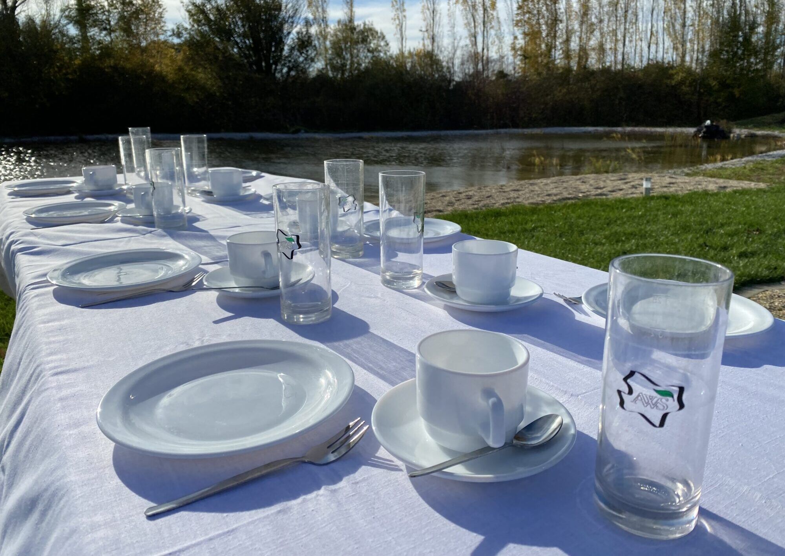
Compute the depth of the tall drinking glass at (658,389) in camera coordinates.
Options: 43.3cm | 30.0cm
43.3cm
Of the white coffee cup at (471,387) and the round white plate at (225,399), which lies nearer to the camera?
Options: the white coffee cup | the round white plate
the white coffee cup
What's the z-distance of the metal fork at (311,456) from the camera?
Options: 52.5cm | 204.8cm | 103.7cm
52.5cm
Would you say the point at (427,396) is behind the point at (57,416), depth-wise, from the camera's view?
Options: Yes | No
No
How far is the metal spoon at (520,440) from where the picture was taken?
Options: 135.3cm | 82.2cm | 50.0cm
50.0cm
Need depth of the point at (571,469) from the camera.
Options: 185.1cm | 120.4cm | 78.3cm | 50.9cm
50.9cm
i need the depth for the point at (728,380)
Options: 118.7cm | 225.8cm | 32.8cm | 62.4cm
62.4cm
how far away is the point at (57,416) from the round white plate at (225,399)
Options: 6.4cm | 3.3cm | 12.6cm
12.6cm
